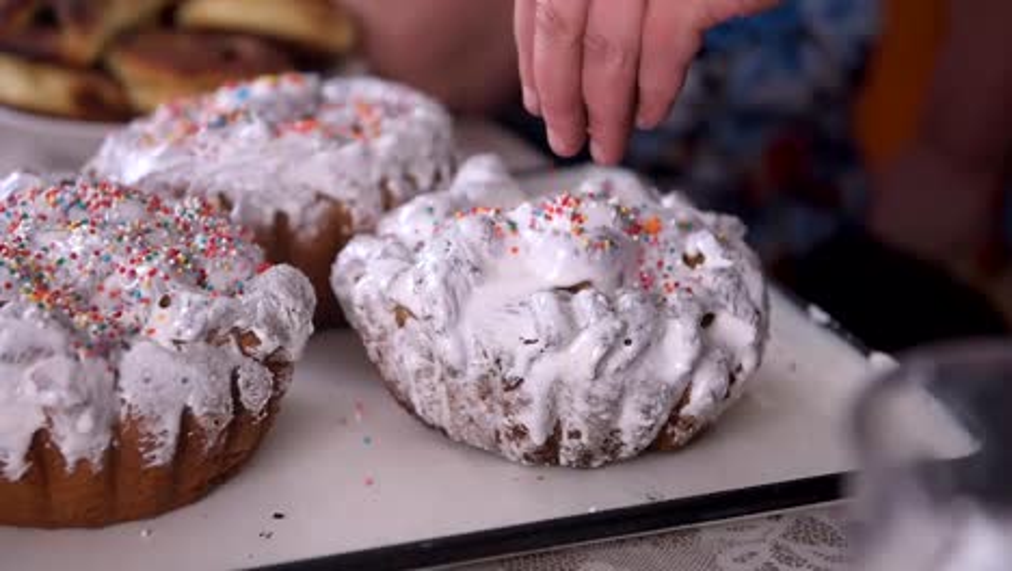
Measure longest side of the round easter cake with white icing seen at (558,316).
160 millimeters.
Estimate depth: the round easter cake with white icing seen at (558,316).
725 millimeters.
